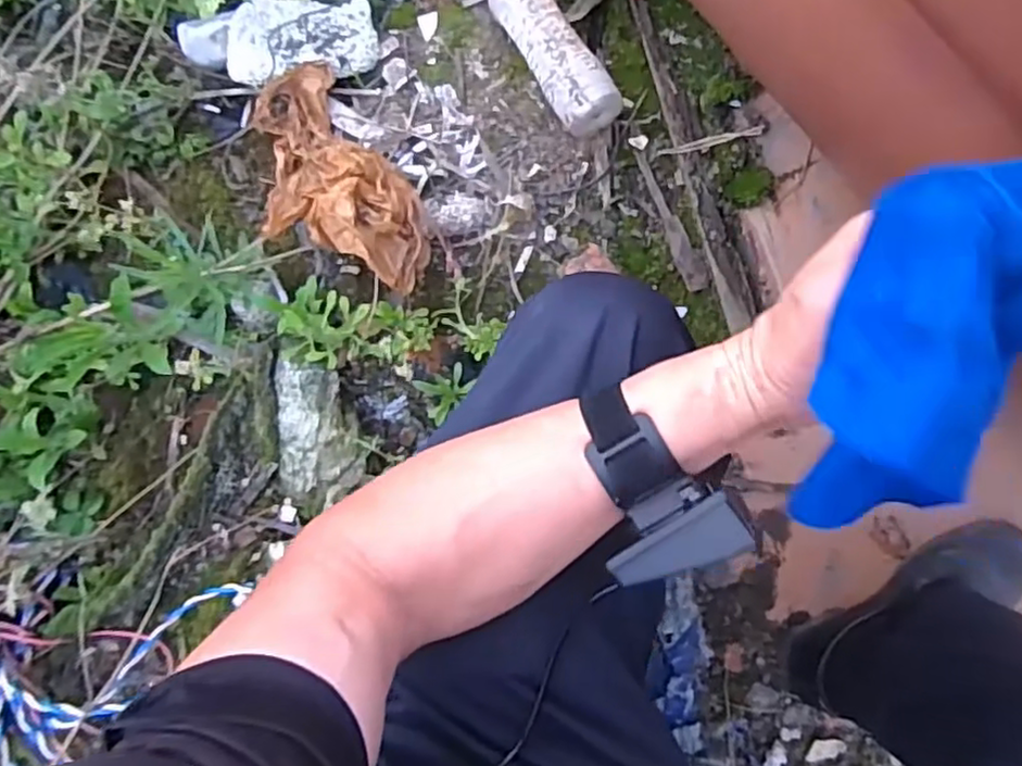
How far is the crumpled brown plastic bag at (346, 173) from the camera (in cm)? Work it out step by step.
Edge pixels: (262, 87), (409, 295)
Real size ≈ 25.4 cm
Size in the image = √((409 − 262)² + (295 − 87)²) = 255 px
Focal length ≈ 710 px
Depth = focal length × real size ÷ size in the image = 710 × 25.4 ÷ 255 = 70.7 cm
